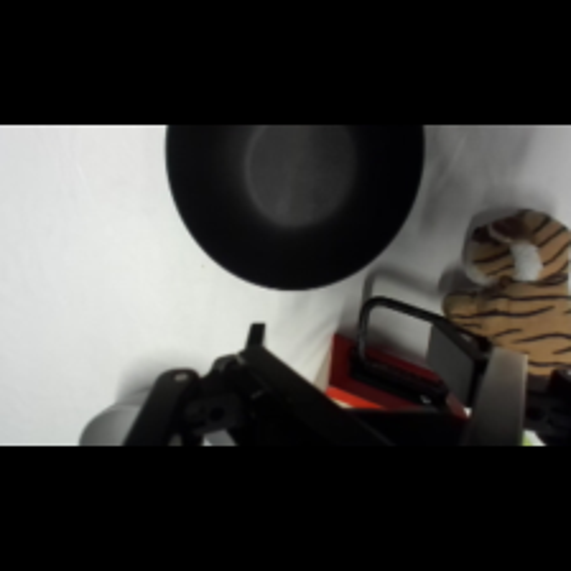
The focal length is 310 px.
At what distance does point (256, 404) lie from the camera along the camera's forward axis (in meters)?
0.09

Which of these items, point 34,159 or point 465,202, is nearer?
point 465,202

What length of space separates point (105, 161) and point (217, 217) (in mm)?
139

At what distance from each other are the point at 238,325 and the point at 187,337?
6.3cm

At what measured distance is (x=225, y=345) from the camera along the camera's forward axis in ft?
1.09

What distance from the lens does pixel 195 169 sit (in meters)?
0.24

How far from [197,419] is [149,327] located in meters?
0.28

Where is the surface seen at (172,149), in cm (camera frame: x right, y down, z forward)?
(-8.4, -10.3, 22.5)

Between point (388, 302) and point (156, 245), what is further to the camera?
point (156, 245)

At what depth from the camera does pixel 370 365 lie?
26.8 centimetres

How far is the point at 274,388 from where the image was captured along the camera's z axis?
0.286 feet

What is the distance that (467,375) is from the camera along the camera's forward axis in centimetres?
11.6

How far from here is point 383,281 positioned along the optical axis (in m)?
0.28

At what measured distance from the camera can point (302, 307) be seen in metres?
0.30

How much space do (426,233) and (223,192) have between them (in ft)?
0.58

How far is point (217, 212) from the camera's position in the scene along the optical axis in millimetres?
261

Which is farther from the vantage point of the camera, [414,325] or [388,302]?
[414,325]

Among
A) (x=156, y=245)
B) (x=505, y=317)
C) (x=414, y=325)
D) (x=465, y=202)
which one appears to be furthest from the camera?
(x=156, y=245)

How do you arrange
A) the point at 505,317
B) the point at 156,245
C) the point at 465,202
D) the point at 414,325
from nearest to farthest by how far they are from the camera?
the point at 505,317
the point at 465,202
the point at 414,325
the point at 156,245

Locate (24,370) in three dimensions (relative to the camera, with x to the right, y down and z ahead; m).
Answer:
(-0.340, 0.106, 0.400)

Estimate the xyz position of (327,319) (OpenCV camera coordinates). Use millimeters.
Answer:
(40, 30, 302)

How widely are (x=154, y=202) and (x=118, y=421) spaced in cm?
25.4
